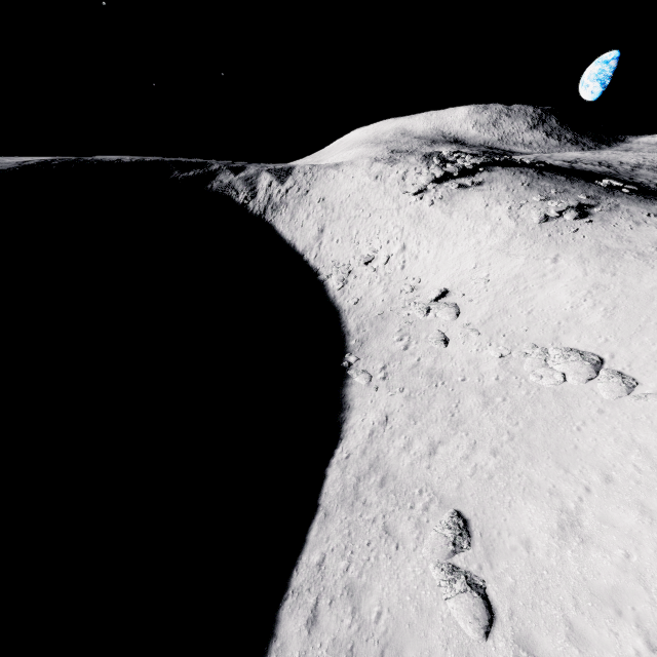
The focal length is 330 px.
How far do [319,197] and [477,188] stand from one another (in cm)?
1751

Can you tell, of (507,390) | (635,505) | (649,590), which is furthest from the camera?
(507,390)

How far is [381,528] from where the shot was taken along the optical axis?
35.5 ft

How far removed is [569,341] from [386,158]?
117 ft

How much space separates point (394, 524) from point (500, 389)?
27.6ft

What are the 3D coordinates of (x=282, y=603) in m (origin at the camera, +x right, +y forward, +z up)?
(-1.27, 9.16, -7.66)

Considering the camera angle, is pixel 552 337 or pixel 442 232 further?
pixel 442 232

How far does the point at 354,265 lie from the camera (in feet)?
104

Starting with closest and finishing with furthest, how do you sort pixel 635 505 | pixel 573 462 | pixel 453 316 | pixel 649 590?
pixel 649 590, pixel 635 505, pixel 573 462, pixel 453 316

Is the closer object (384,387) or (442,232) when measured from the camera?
(384,387)

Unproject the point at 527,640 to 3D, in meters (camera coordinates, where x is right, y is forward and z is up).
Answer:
(4.39, 7.27, -6.89)

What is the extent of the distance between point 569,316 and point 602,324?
174 cm

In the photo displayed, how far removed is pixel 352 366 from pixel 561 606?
1472cm

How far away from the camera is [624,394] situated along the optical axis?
12711mm

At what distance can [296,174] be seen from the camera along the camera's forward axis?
44906 mm

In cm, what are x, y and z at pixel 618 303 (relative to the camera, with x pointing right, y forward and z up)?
(1552, 1758, 135)

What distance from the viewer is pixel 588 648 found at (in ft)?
22.5

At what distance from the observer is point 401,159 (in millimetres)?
41562

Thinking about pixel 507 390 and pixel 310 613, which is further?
pixel 507 390

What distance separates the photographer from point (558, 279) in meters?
21.3

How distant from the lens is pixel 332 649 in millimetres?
7922

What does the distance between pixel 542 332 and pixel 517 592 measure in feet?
45.4

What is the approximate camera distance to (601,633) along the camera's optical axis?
23.0 ft
